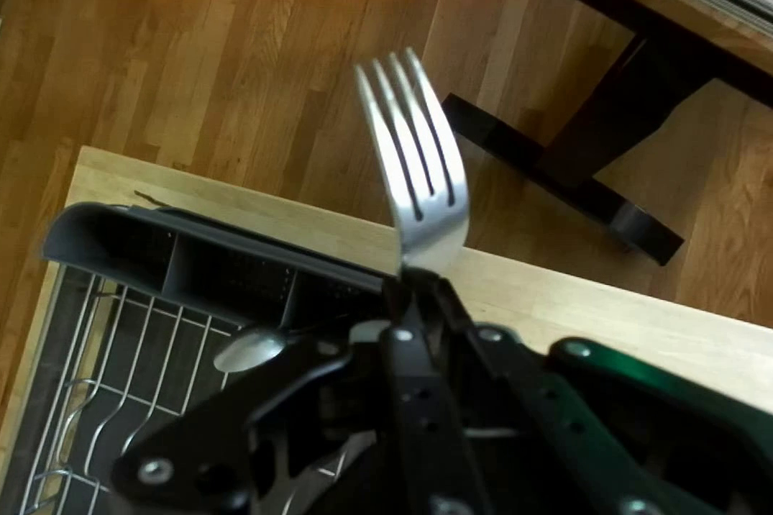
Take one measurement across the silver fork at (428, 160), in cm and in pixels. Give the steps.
Real size ≈ 2.2 cm
Edges: (382, 171), (459, 153)
Size in pixels = sqrt((459 - 382)^2 + (171 - 153)^2) = 79 px
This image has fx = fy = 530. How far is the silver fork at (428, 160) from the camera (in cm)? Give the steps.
Distance = focal length * real size / size in pixels = 530 * 2.2 / 79 = 14.8 cm
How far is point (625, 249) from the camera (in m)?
1.27
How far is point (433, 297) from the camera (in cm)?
15.4
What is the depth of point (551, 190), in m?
1.22
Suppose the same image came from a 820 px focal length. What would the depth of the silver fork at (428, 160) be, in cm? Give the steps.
Distance = focal length * real size / size in pixels = 820 * 2.2 / 79 = 22.8 cm
